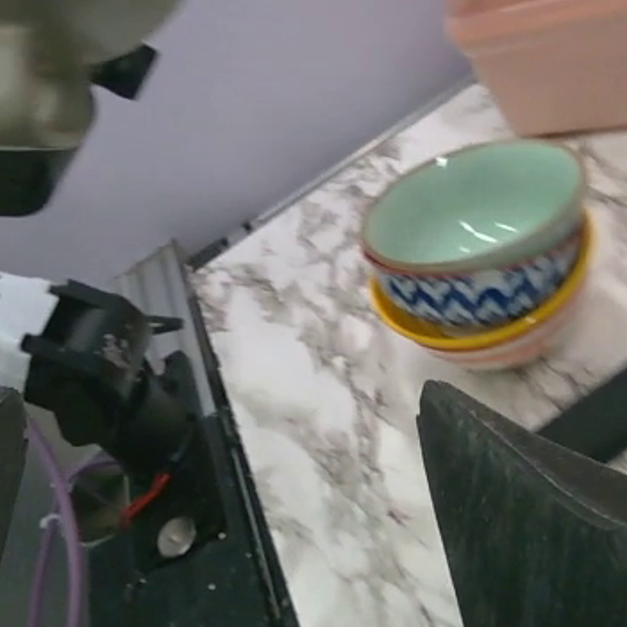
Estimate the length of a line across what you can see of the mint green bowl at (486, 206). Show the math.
Actual size: about 11.6 cm
Opposite edges: (363, 228), (585, 191)
Size in pixels = sqrt((585 - 363)^2 + (228 - 191)^2) = 225 px
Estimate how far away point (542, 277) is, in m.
0.339
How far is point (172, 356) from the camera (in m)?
0.624
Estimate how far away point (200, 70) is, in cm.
67.9
